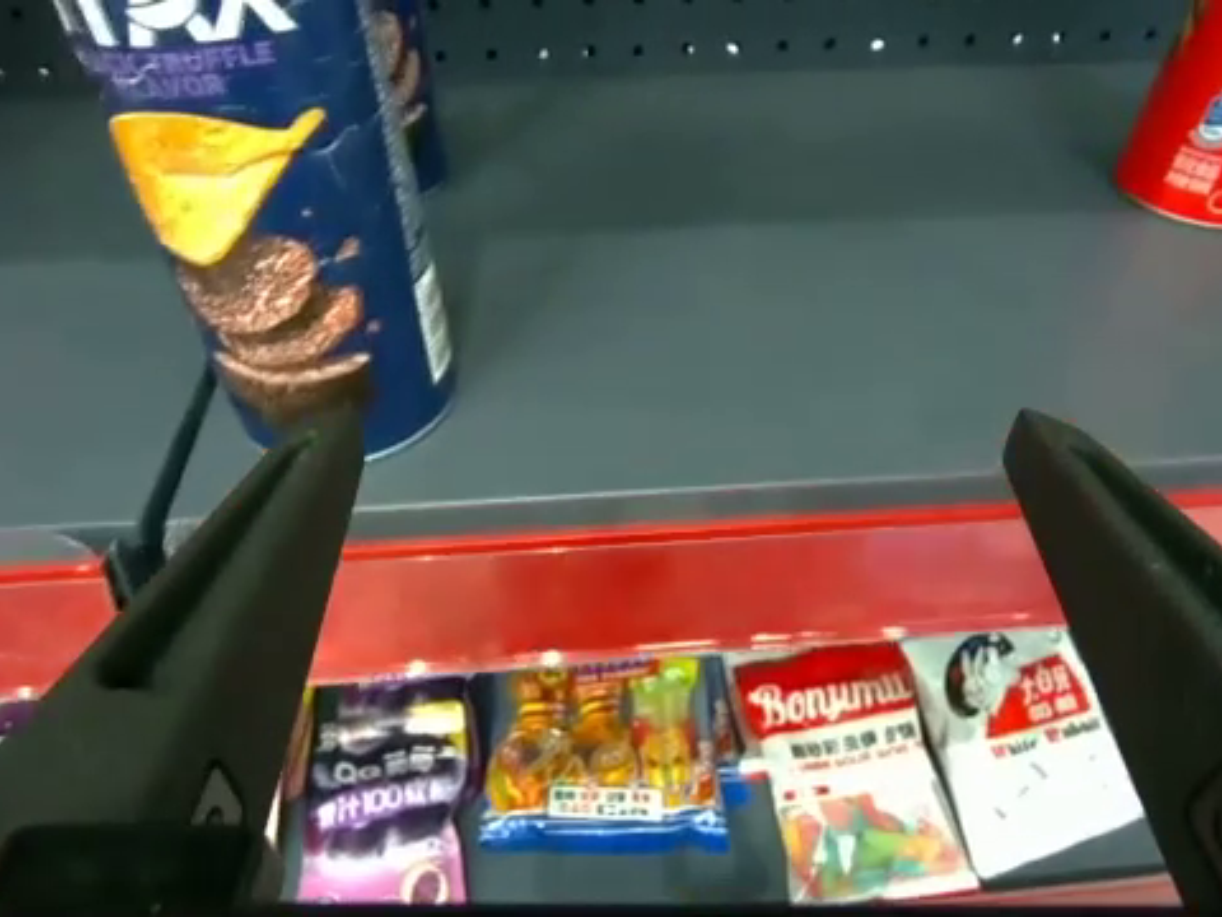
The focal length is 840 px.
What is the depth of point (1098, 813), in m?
0.560
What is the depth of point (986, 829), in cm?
55.2
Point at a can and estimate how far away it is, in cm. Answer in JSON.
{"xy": [248, 98], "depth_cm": 16.7}
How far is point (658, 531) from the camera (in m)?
0.224
